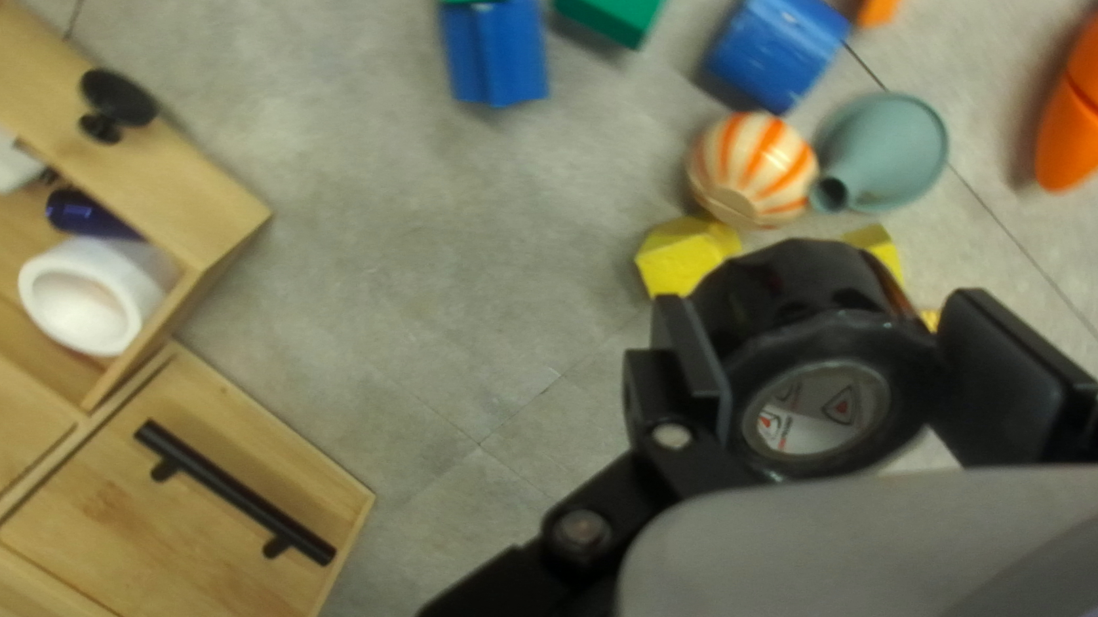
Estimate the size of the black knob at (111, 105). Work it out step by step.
True size ≈ 3.1 cm
Edge pixels: (90, 135), (131, 80)
Size in the image = √((131 − 90)² + (135 − 80)²) = 69 px
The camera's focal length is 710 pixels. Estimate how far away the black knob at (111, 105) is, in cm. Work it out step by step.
Distance = focal length × true size ÷ size in the image = 710 × 3.1 ÷ 69 = 31.9 cm
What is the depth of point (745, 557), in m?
0.074
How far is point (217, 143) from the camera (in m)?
0.372
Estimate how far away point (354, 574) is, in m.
0.561
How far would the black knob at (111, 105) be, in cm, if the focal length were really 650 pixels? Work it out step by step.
Distance = focal length × true size ÷ size in the image = 650 × 3.1 ÷ 69 = 29.2 cm
